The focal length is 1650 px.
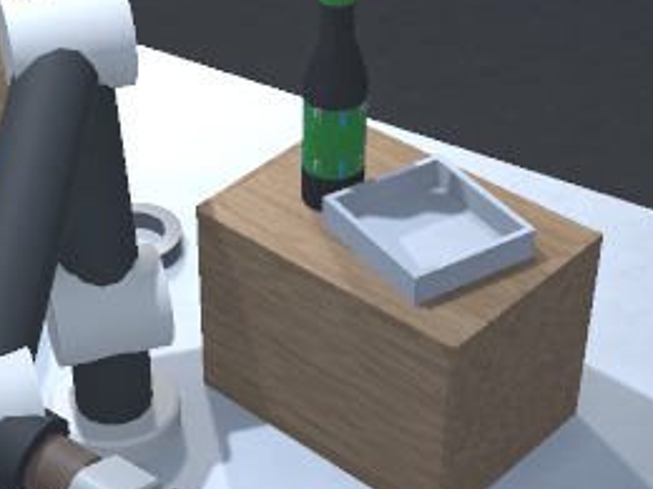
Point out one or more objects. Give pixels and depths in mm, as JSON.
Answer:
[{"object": "bottle", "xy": [332, 99], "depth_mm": 1511}, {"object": "tray", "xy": [428, 229], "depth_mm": 1565}]

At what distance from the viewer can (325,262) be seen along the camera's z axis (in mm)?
1528

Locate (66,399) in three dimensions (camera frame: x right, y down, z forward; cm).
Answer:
(-26.3, 15.8, 165.3)

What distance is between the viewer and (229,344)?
166.2 centimetres

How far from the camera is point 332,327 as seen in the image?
153.3 cm

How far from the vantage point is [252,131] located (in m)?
2.114

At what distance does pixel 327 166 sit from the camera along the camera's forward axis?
1.556 meters

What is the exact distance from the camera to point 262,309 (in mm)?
1596

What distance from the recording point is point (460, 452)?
153.1 centimetres

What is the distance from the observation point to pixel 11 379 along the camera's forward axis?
4.232ft

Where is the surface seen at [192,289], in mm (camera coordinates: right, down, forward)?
(-151, 51, 1855)

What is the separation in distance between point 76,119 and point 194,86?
776 mm

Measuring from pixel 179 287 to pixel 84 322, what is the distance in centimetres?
34.0

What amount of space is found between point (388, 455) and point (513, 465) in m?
0.144

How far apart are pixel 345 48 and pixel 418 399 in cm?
32.2
